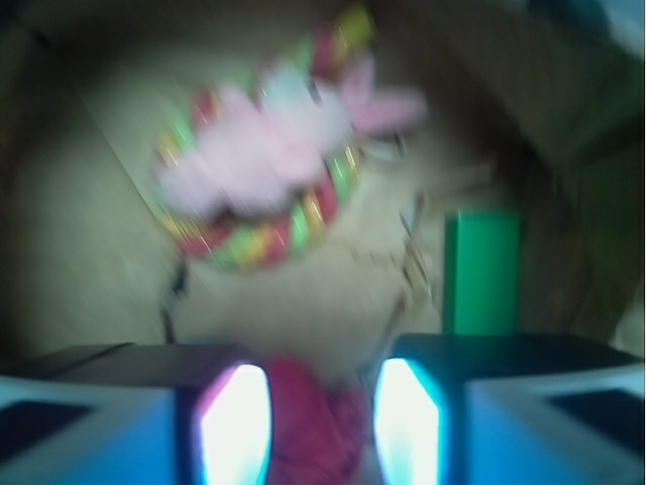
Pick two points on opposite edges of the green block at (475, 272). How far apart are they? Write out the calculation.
Actual size ≈ 3.3 cm
Edge pixels: (444, 272), (517, 274)
Size in the image = √((517 − 444)² + (274 − 272)²) = 73 px
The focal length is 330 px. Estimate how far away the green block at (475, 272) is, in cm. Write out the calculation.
Distance = focal length × actual size / size in the image = 330 × 3.3 / 73 = 14.9 cm
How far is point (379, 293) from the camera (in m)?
0.164
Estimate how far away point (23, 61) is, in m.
0.145
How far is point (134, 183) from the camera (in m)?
0.154
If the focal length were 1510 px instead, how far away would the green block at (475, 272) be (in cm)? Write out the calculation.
Distance = focal length × actual size / size in the image = 1510 × 3.3 / 73 = 68.3 cm
